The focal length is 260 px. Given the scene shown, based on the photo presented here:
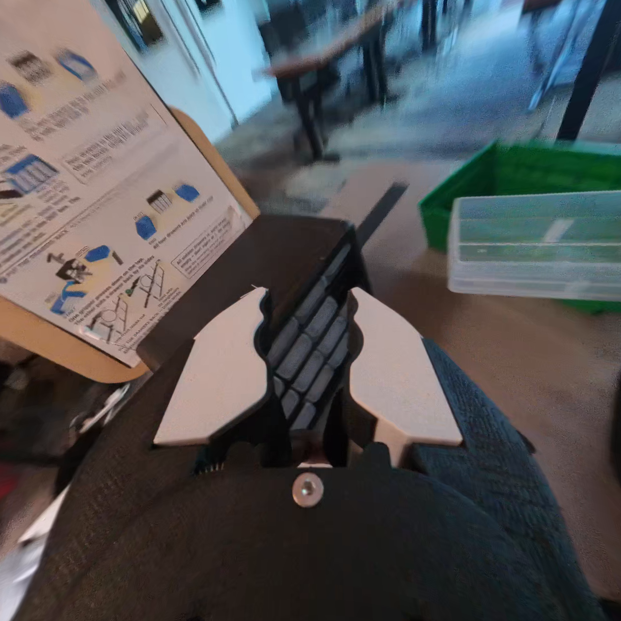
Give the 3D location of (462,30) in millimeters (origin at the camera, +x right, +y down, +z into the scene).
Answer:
(1865, -3438, 3200)

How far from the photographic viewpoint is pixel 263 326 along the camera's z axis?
0.325 ft

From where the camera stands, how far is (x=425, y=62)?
3.03 metres

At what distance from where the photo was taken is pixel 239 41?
4036mm

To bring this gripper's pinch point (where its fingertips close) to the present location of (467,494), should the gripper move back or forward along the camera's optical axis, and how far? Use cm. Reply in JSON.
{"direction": "back", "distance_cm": 9.2}

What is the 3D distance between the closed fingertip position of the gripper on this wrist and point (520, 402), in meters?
0.34

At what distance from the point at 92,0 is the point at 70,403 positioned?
14.197ft

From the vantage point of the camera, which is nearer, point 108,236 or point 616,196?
point 616,196

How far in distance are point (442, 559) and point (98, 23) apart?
0.48m

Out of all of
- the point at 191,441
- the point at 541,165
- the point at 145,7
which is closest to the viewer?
the point at 191,441

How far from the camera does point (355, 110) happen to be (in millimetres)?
2939

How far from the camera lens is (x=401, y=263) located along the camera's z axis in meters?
0.52

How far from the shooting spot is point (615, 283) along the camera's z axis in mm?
154

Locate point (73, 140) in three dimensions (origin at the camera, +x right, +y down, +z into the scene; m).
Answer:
(-0.260, -0.187, 0.286)

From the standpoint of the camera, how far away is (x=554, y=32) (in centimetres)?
230.5

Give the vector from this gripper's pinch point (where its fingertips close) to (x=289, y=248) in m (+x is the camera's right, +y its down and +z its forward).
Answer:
(-0.024, -0.065, 0.172)

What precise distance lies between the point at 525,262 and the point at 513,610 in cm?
19.1

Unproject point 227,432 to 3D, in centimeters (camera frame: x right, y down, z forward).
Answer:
(-2.0, 3.0, 6.4)

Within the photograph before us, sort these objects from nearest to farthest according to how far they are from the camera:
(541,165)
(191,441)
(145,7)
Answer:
(191,441), (541,165), (145,7)

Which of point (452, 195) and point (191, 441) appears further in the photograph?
point (452, 195)

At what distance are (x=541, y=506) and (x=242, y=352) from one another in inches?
3.15

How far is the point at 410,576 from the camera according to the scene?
4.0 centimetres

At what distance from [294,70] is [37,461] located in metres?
2.80

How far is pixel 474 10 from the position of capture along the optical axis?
135.06 inches

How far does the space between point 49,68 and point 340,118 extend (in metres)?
3.35

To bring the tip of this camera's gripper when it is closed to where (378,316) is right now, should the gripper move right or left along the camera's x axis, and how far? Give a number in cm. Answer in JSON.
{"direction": "right", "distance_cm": 2.8}

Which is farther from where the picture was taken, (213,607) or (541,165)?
(541,165)
